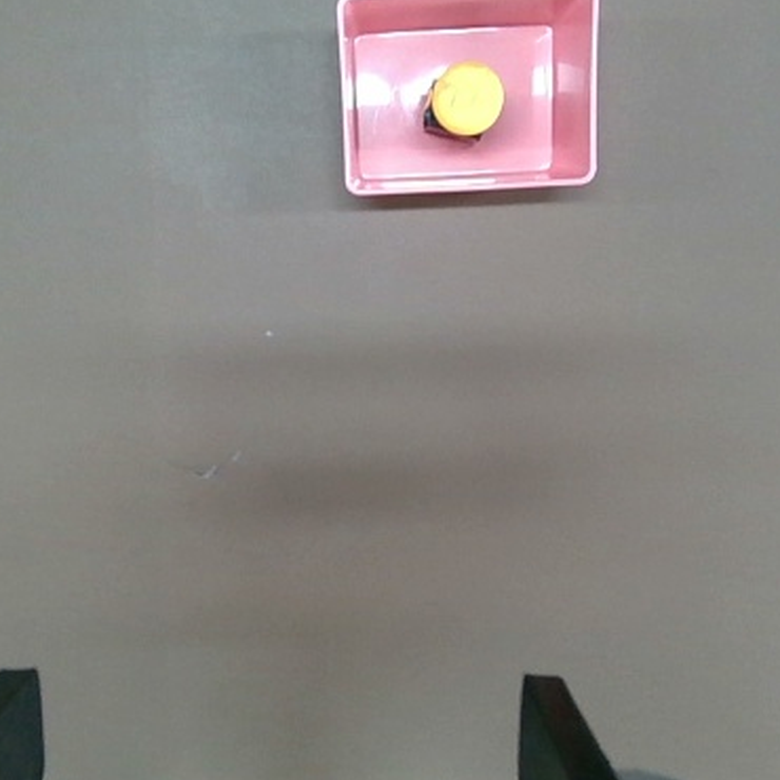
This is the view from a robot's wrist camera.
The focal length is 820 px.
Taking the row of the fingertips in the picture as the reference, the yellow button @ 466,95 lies above it.
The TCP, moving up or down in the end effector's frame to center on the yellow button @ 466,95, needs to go 0.19m up.
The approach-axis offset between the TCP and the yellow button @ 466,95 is 0.31m.
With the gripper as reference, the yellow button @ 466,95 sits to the right.
